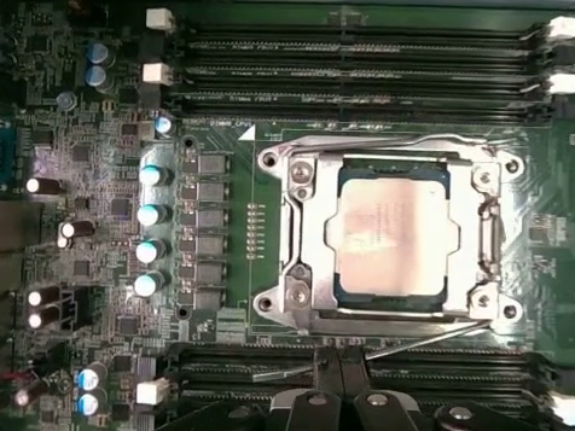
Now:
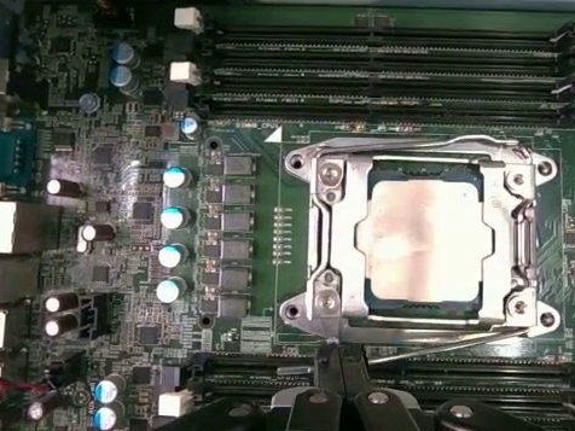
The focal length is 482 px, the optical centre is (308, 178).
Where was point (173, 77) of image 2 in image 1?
[145, 79]
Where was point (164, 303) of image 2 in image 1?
[143, 296]
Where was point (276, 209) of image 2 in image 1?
[249, 205]
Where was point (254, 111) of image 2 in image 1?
[228, 110]
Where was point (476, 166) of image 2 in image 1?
[444, 164]
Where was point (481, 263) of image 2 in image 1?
[446, 259]
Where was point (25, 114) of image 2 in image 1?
[4, 112]
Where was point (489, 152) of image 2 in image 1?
[458, 150]
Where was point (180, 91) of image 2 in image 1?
[153, 92]
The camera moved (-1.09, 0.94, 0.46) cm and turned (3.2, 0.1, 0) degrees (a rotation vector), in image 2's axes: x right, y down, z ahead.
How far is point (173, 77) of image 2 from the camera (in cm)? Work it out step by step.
Match in image 1: (145, 79)
Lens distortion: small
Corrected for the turn = (145, 79) rotated by (-3.2, -0.1, 0) degrees = (146, 107)
Parallax in y = 107 - 77 = 30 px
Pixels from centre = 107 - 178 = -71 px
Depth = (focal length * move down - pixels from centre * move ahead) / parallax = (482 * 0.94 - (-71) * 0.46) / 30 = (453.08 - (-32.66)) / 30 = 485.74 / 30 = 16.2 cm
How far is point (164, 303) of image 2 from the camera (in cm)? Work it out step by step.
Match in image 1: (143, 296)
Lens distortion: small
Corrected for the turn = (143, 296) rotated by (-3.2, -0.1, 0) degrees = (139, 325)
Parallax in x = 139 - 164 = -25 px
Pixels from centre = 139 - 308 = -169 px
Depth = (focal length * move right - pixels from centre * move ahead) / parallax = (482 * (-1.09) - (-169) * 0.46) / (-25) = (-525.38 - (-77.74)) / (-25) = -447.64 / (-25) = 17.9 cm
